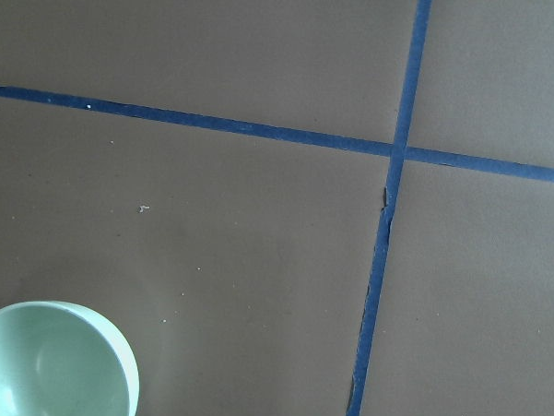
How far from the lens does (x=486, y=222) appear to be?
0.322 metres

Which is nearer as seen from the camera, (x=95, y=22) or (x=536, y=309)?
(x=536, y=309)

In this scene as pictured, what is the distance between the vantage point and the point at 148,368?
1.144 ft

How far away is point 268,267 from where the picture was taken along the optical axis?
1.107 feet

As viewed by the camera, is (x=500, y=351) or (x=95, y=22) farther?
(x=95, y=22)

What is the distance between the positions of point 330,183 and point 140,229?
0.157 meters

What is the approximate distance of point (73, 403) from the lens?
34.2cm

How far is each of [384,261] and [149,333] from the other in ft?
0.647

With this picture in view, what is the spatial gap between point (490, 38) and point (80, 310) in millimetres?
363

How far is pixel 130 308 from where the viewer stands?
34.9cm

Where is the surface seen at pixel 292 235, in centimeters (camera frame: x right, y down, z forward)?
(1.2, 2.2, 33.5)

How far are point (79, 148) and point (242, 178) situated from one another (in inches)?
5.43

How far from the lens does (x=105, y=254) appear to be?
0.350 m

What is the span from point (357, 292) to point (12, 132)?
1.024ft

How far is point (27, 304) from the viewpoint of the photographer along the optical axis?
29.4cm

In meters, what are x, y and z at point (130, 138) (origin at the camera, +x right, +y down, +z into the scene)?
(-0.119, -0.056, 0.346)

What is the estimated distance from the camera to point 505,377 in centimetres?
32.3

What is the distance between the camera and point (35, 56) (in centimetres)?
35.2

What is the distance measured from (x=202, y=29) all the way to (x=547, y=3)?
0.863ft

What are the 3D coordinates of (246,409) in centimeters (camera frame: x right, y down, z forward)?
(-2.4, 16.0, 34.1)
